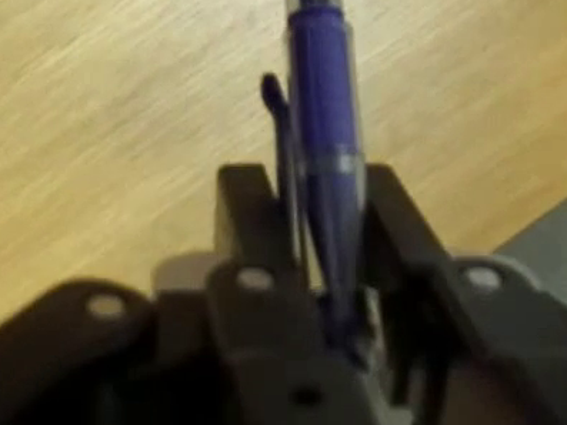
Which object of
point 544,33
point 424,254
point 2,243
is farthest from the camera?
point 544,33

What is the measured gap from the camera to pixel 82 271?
392 millimetres

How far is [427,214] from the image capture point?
1.446 ft

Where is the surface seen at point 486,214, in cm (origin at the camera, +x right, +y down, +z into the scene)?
(8.1, 0.0, 45.1)

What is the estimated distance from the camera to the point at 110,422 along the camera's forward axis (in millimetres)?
119

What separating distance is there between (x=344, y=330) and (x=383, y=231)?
0.048ft

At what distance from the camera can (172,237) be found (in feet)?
1.316

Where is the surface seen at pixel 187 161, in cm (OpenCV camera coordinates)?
(-3.6, -1.9, 39.3)

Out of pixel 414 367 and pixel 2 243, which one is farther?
pixel 2 243

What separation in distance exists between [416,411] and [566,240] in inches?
18.57

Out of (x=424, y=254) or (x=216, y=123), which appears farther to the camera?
(x=216, y=123)

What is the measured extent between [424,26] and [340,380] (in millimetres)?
323

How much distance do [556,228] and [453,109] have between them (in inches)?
7.61

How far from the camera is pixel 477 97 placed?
1.412 feet

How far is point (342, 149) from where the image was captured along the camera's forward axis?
0.157 metres

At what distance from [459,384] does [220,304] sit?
0.090 ft

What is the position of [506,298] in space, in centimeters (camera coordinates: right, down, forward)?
(2.6, 1.0, 13.1)

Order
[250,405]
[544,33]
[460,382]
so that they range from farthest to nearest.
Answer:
1. [544,33]
2. [460,382]
3. [250,405]

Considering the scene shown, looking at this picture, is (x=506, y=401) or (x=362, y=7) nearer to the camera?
(x=506, y=401)

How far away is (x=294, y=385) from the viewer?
0.102 m

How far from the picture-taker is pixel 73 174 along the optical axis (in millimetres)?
378

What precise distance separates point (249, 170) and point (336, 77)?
0.064ft

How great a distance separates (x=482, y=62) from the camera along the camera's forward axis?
42.5cm
